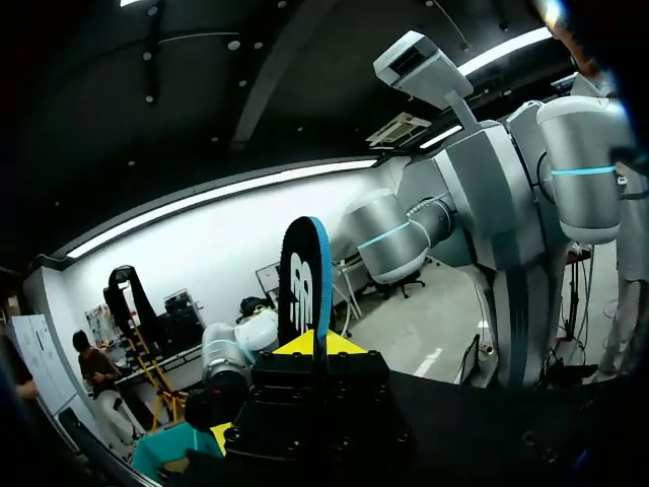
> Please tell me the depth of the spot at pixel column 387, row 268 as seen from the camera. Report lengths in meters. Reply in plain English.
Along the camera's viewing axis, the spot at pixel column 387, row 268 is 0.39 metres out.
> the spot at pixel column 197, row 353 vs the spot at pixel column 450, row 374, which is further away
Reply in plain English.
Ranking the spot at pixel column 197, row 353 and the spot at pixel column 450, row 374 by depth, the farther comes out as the spot at pixel column 197, row 353.
> How far is the spot at pixel column 386, row 110 from me, looking through this camera? Report lengths in meters. Reply in plain English.
From the lens, the spot at pixel column 386, row 110 is about 3.19 metres away.
> Is it the spot at pixel column 167, row 317 or the spot at pixel column 366, row 101 that's closer to the camera? Reply in plain English.
Of the spot at pixel column 366, row 101 and the spot at pixel column 167, row 317, the one nearer the lens is the spot at pixel column 167, row 317.
> Range to the spot at pixel column 264, row 263? Report lengths in meters. Reply in plain English.
The estimated depth of the spot at pixel column 264, row 263 from the camera is 3.17 metres.
